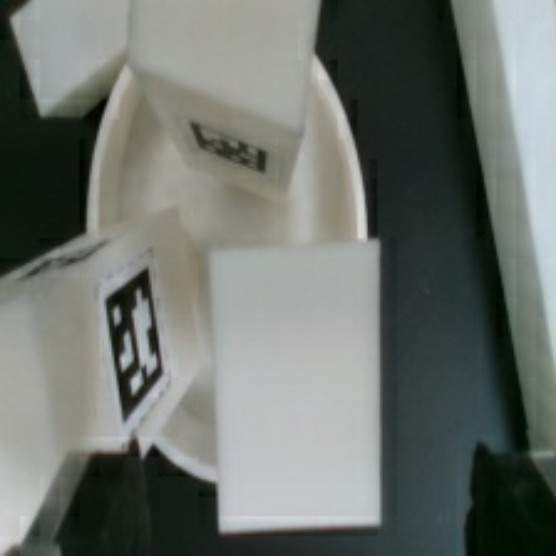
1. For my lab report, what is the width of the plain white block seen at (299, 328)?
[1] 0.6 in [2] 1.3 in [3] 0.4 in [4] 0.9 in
[2] 1.3 in
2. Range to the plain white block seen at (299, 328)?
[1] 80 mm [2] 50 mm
[1] 80 mm
